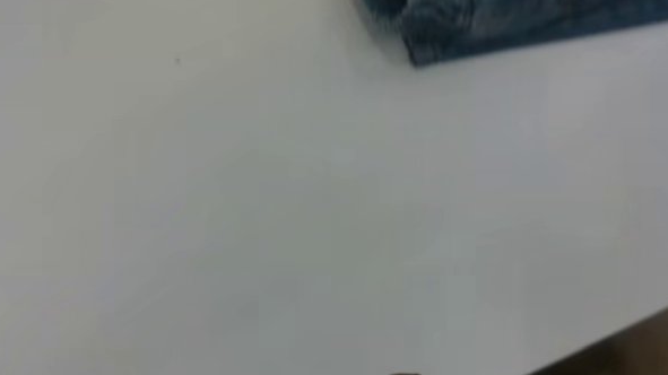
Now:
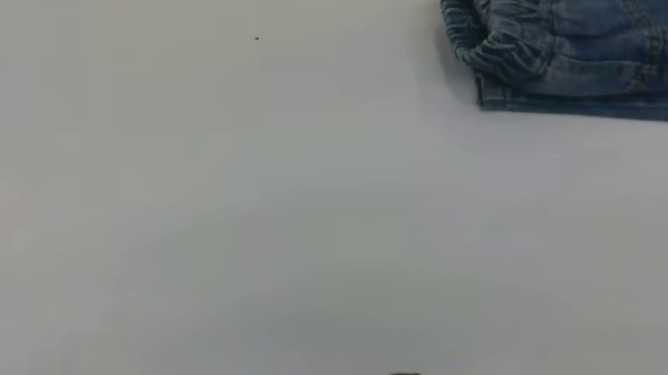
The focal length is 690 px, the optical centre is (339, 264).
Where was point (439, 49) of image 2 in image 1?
[355, 9]
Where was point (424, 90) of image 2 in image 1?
[353, 61]
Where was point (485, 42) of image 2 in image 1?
[405, 11]
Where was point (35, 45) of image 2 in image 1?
out of view
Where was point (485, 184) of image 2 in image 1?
[438, 150]
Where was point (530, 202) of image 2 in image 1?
[486, 158]
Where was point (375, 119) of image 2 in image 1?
[314, 105]
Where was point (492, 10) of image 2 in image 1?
out of view
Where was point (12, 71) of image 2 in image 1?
out of view
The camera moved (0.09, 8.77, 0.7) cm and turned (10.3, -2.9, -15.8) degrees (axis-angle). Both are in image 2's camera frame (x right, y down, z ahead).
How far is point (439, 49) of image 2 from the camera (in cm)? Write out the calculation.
In image 1: (355, 9)
Lens distortion: small
With the camera's turn undone = (355, 9) rotated by (-10.3, 2.9, 15.8) degrees = (438, 158)
Shift in y = 158 - 49 = 109 px
Pixels from centre = 158 - 264 = -106 px
Depth = (focal length × move down - pixels from centre × move ahead) / shift = (690 × 8.77 - (-106) × 0.7) / 109 = (6051.3 - (-74.2)) / 109 = 6125.5 / 109 = 56.2 cm
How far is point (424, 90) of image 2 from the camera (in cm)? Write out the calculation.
In image 1: (353, 61)
Lens distortion: small
With the camera's turn undone = (353, 61) rotated by (-10.3, 2.9, 15.8) degrees = (423, 204)
Shift in y = 204 - 90 = 114 px
Pixels from centre = 204 - 264 = -60 px
Depth = (focal length × move down - pixels from centre × move ahead) / shift = (690 × 8.77 - (-60) × 0.7) / 114 = (6051.3 - (-42)) / 114 = 6093.3 / 114 = 53.5 cm
